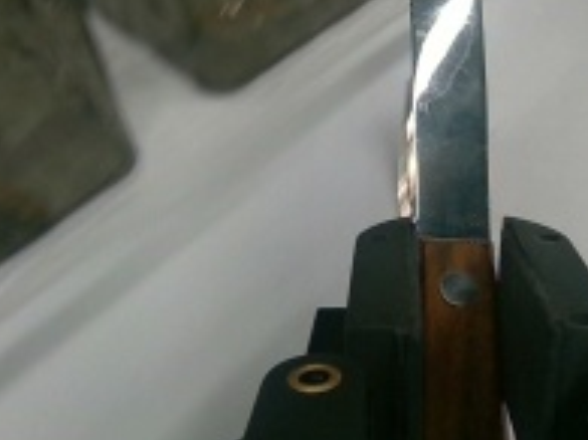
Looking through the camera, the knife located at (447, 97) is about 4.8 in away.
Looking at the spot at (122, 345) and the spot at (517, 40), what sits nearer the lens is the spot at (122, 345).
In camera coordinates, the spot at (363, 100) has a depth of 8.6 in.
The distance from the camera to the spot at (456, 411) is 3.4 in.
